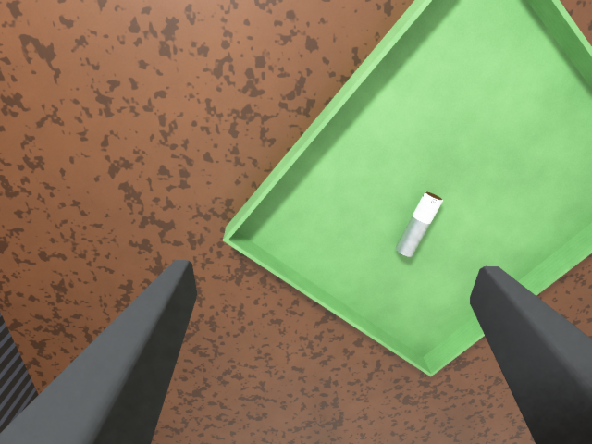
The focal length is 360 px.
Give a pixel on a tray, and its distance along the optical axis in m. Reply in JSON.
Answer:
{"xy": [452, 137], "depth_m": 0.256}

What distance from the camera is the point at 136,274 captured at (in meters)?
0.29

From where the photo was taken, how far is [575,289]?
1.075 feet

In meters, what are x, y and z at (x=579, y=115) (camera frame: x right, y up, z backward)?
(0.199, 0.075, -0.254)

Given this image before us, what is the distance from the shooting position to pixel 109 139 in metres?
0.24

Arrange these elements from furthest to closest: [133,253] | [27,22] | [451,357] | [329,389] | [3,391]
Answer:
[3,391]
[329,389]
[451,357]
[133,253]
[27,22]

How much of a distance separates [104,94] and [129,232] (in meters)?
0.10

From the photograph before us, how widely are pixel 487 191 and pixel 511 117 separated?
5.4 cm

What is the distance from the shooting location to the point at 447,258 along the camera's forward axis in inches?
11.82

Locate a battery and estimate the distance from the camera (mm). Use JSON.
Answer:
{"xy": [418, 224], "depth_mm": 269}

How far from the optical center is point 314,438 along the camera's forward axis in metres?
0.40

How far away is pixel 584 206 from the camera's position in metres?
0.29

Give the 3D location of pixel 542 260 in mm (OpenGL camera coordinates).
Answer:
(209, -33, -307)

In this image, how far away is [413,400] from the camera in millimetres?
379

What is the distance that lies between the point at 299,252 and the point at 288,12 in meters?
0.17

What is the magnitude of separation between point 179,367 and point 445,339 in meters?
0.25

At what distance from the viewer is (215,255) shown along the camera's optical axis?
28.9cm

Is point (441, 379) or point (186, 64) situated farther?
point (441, 379)

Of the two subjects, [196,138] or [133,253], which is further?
[133,253]
